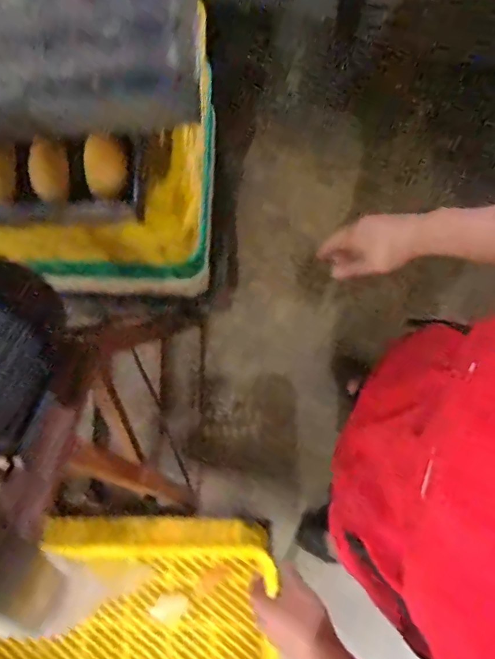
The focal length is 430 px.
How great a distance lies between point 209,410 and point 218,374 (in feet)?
0.326

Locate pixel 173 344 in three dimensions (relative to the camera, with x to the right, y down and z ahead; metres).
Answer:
(-0.200, 0.038, 1.162)

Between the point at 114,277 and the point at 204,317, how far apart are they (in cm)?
37.5

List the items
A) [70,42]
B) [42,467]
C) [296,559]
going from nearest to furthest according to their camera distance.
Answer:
[70,42], [42,467], [296,559]

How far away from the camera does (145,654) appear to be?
3.153 ft

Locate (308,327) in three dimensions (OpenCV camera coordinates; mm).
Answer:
(167, -8, 1215)

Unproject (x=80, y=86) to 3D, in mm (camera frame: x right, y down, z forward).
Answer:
(-174, -254, 423)

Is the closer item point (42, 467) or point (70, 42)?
point (70, 42)

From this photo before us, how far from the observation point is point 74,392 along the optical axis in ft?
3.404

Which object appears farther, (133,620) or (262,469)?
(262,469)

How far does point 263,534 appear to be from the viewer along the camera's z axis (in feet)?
3.124

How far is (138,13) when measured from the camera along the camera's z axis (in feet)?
1.421

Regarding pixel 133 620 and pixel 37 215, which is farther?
pixel 133 620

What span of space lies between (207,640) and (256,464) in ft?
1.264

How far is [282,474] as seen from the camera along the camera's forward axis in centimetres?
119.7

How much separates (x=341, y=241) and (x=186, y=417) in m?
0.760

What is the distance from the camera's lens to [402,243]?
493 millimetres

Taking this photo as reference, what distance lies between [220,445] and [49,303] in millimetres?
567

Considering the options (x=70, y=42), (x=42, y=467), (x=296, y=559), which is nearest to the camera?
(x=70, y=42)

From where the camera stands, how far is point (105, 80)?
426 millimetres

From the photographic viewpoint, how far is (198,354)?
3.881ft

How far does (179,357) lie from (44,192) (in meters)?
0.757

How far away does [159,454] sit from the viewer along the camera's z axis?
43.39 inches
